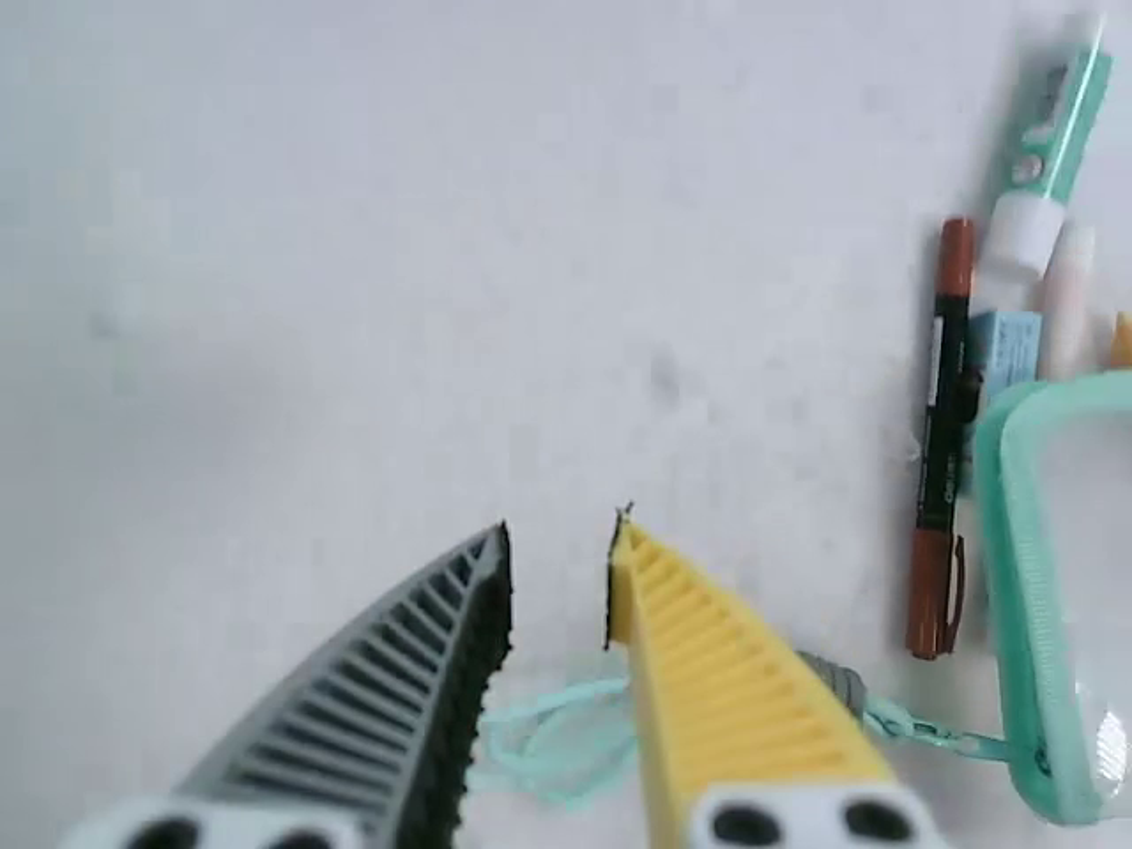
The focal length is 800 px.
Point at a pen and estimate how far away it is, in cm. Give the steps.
Position in the image: (929, 637)
Endpoints: (931, 659), (963, 218)
Apparent size = √((963 - 931)² + (659 - 218)²) = 442 px
Physical size ≈ 13.5 cm
Distance = focal length · physical size / apparent size = 800 · 13.5 / 442 = 24.4 cm
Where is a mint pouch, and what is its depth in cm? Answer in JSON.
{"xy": [1047, 681], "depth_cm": 21.3}
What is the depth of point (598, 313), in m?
0.255
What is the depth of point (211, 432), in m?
0.258
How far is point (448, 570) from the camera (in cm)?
11.8
